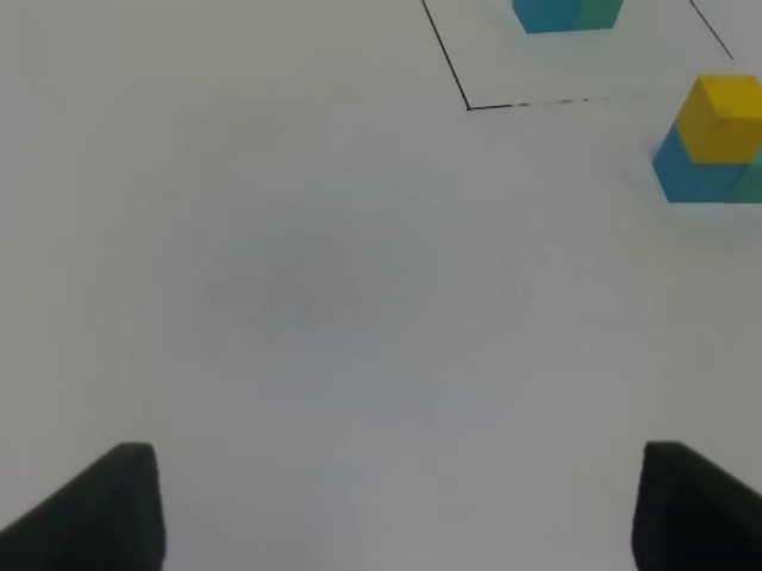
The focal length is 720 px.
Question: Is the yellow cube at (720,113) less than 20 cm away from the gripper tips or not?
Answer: nope

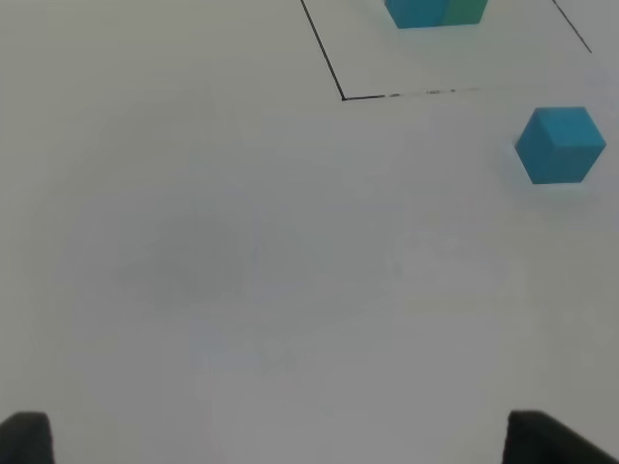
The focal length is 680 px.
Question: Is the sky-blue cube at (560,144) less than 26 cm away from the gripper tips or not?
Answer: nope

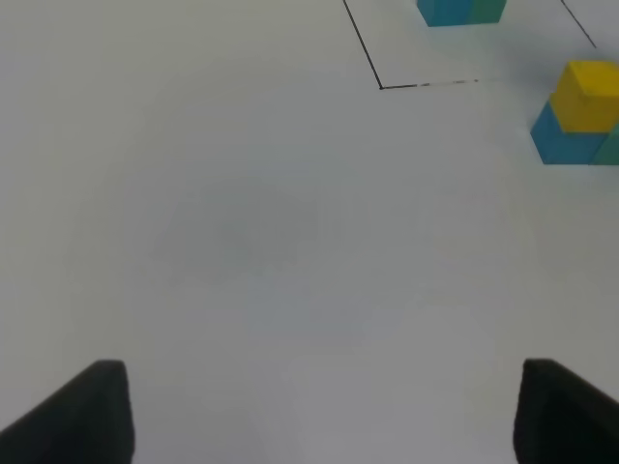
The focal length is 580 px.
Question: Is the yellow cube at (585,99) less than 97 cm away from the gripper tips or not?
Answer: yep

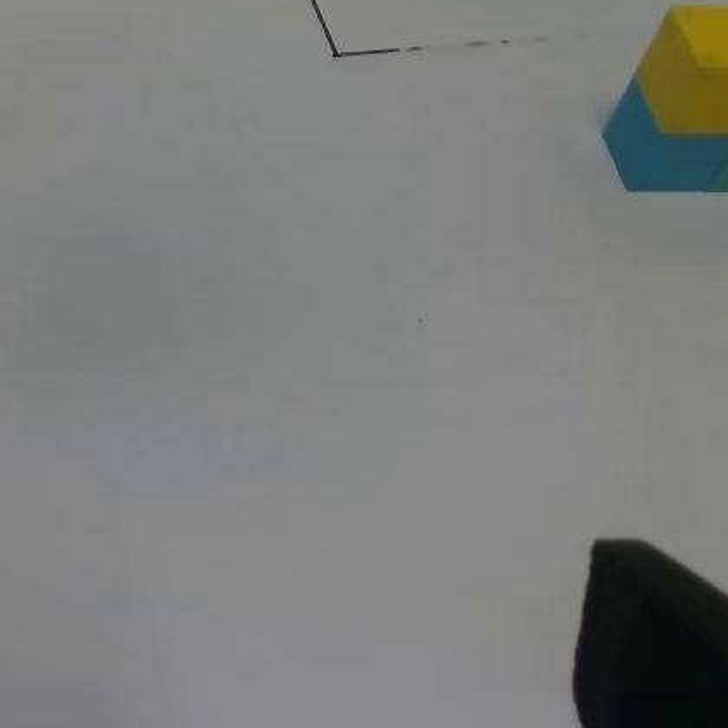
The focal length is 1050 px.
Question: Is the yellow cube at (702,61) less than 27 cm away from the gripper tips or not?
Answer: nope

